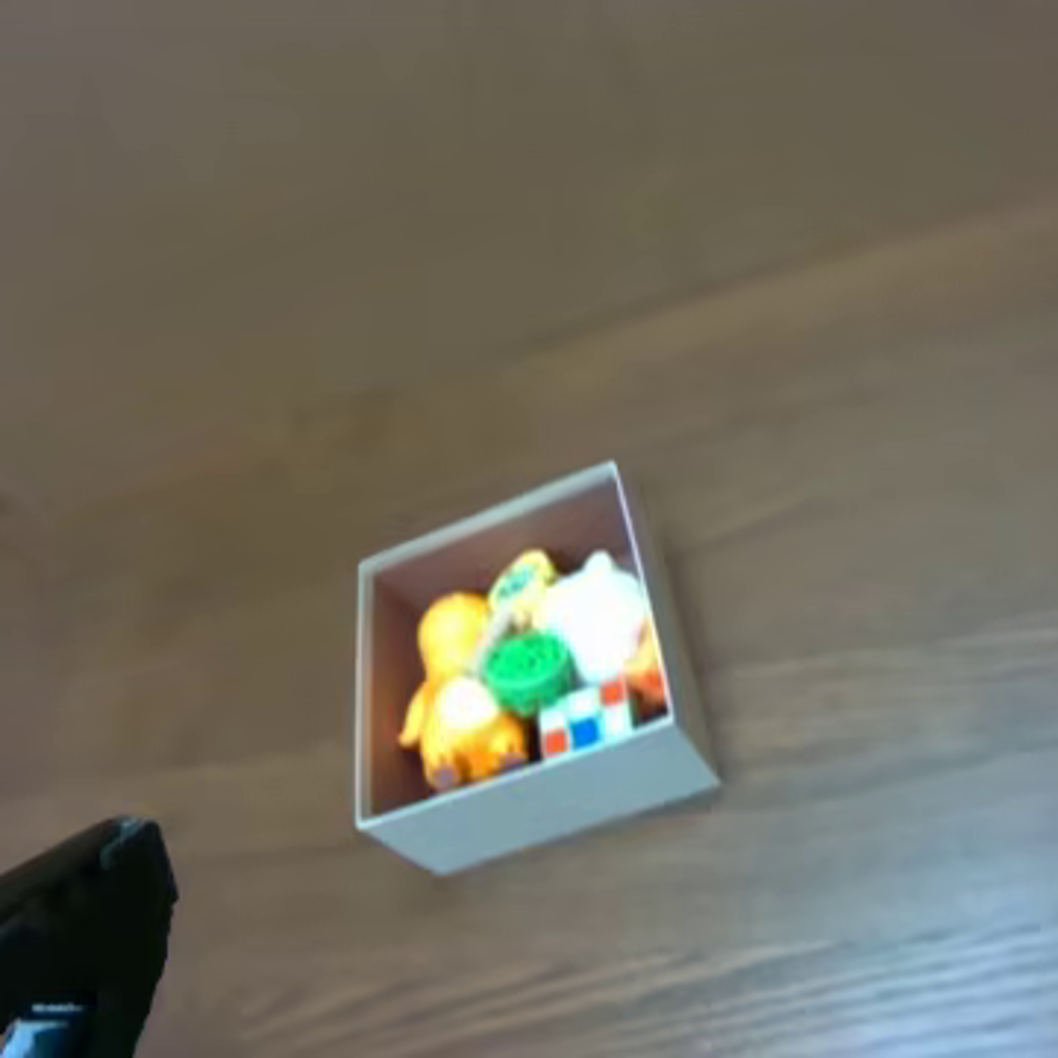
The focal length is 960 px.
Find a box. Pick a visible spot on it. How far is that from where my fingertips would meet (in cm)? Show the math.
Where the fingertips would meet: pixel (606, 875), depth ≈ 9.5 cm
Box: pixel (574, 792), depth ≈ 53.8 cm
Forward = object depth − fingertip depth = 53.8 − 9.5 = 44.3 cm
Right of the fingertips ≈ -1.9 cm
Down from the fingertips ≈ 11.6 cm
Distance = √(forward² + right² + down²) = √(44.3² + (-1.9)² + 11.6²) = 45.8 cm
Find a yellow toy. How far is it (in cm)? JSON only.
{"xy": [471, 739], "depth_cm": 57.1}
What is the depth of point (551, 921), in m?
0.55
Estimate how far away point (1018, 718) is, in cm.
52.2
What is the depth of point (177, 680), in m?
0.80
